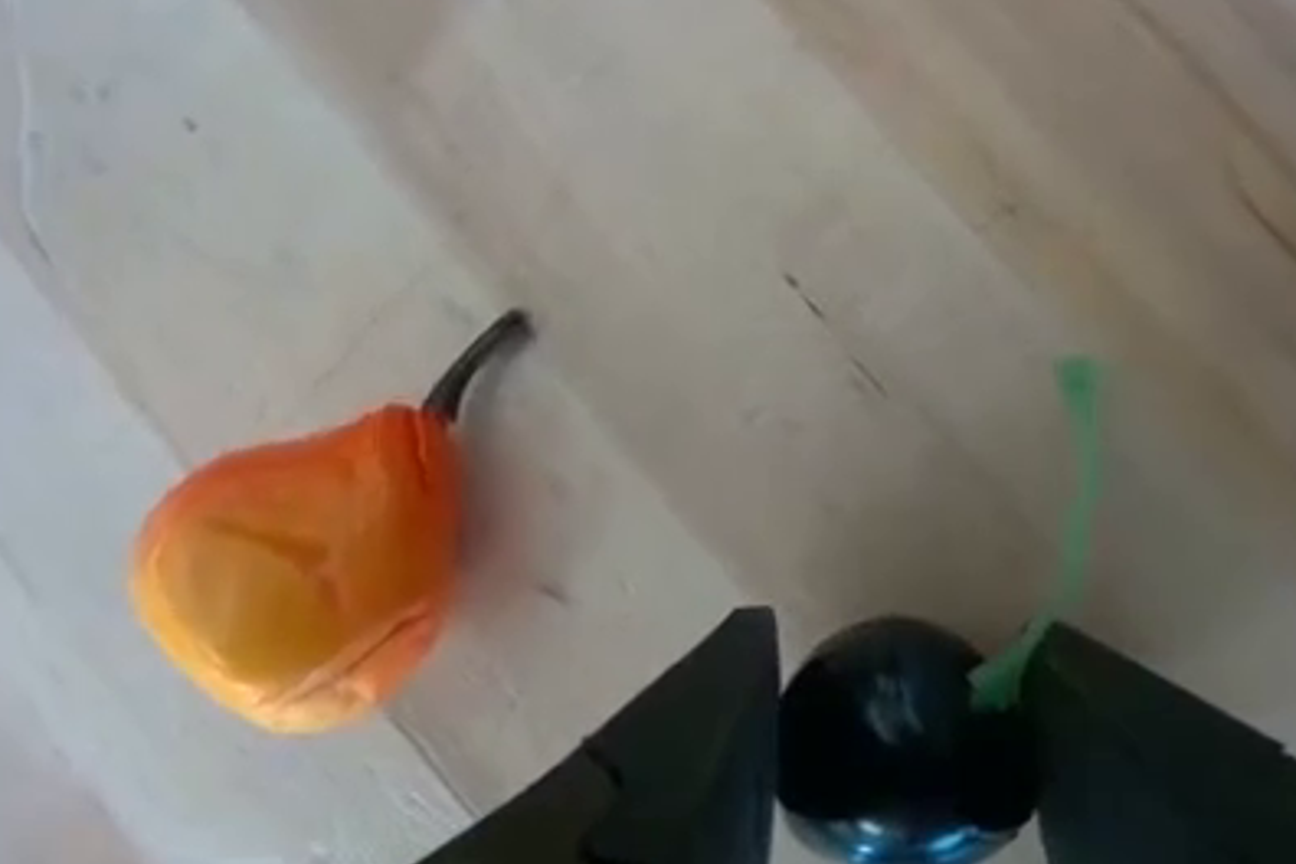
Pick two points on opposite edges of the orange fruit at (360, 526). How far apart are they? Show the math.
Real size: about 2.5 cm
Opposite edges: (316, 435), (425, 658)
Size in the image = sqrt((425 - 316)^2 + (658 - 435)^2) = 248 px
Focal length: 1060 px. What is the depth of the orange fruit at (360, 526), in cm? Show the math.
Depth = focal length * real size / size in the image = 1060 * 2.5 / 248 = 10.7 cm
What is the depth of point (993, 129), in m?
0.106
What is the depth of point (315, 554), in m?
0.102
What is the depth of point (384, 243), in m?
0.121
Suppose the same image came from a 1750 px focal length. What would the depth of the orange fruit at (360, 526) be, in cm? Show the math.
Depth = focal length * real size / size in the image = 1750 * 2.5 / 248 = 17.6 cm
